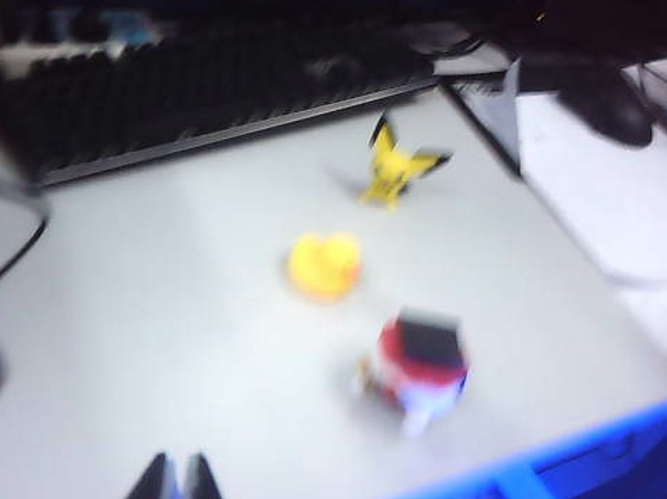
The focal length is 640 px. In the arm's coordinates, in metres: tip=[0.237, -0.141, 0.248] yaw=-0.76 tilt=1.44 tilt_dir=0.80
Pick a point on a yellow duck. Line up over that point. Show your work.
Yellow duck: pixel (325, 266)
Where the gripper would land: below the image
Gap right in the image ≈ 0.081 m
Gap up in the image ≈ 0.277 m
Image right, in the arm's axes = (cos(yaw), sin(yaw)) = (cos(-0.76), sin(-0.76)) = (0.725, -0.689)
Image up, in the arm's axes = (-sin(yaw), cos(yaw)) = (0.689, 0.725)
Move = gap right × image right + gap up × image up = 0.081 × (0.725, -0.689) + 0.277 × (0.689, 0.725) = (0.250, 0.145) m
New position = tip + move = (0.237, -0.141) + (0.250, 0.145) = (0.487, 0.004) m
Distance to move = √(0.250² + 0.145²) = 0.289 m
Lined up before the move (within 0.02 m)? 0.289 ≥ 0.02, so no
